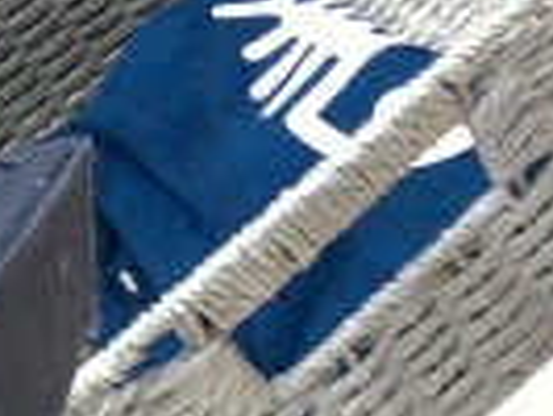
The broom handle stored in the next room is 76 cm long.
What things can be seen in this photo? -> Blue and white cloth, woven basketwork, dark grey angular object
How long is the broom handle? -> The broom handle is 76 cm long.
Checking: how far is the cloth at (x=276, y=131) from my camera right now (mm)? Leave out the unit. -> 331
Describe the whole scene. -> A blue cloth with a white design on it lies in or against a light woven basket, with a wrapped rim or handle crossing in front of it. Darker woven material shows at the upper left. A dark grey angular object, possibly part of the gripper, comes in from the left edge.
